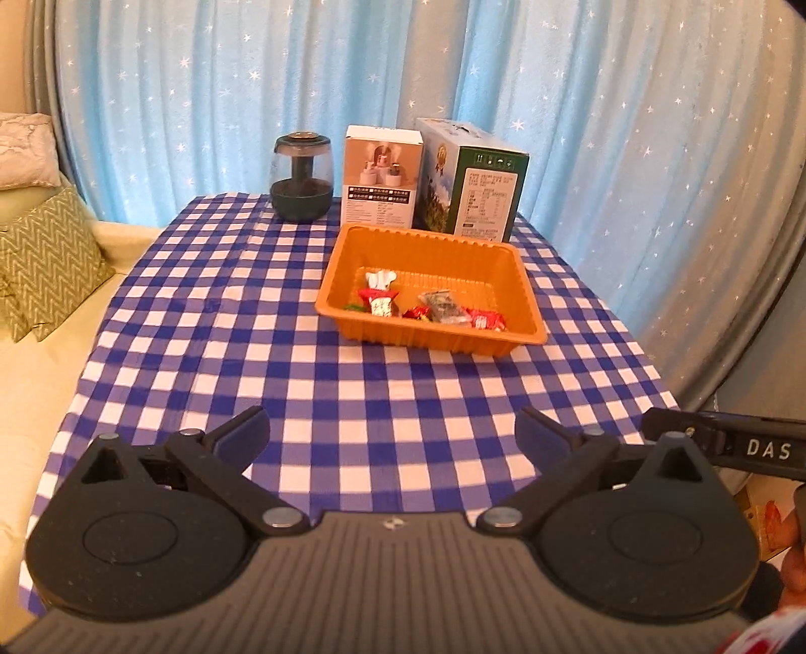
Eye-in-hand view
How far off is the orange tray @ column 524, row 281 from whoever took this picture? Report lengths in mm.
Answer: ~503 millimeters.
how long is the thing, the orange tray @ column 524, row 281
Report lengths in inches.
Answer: ~10.9 inches.
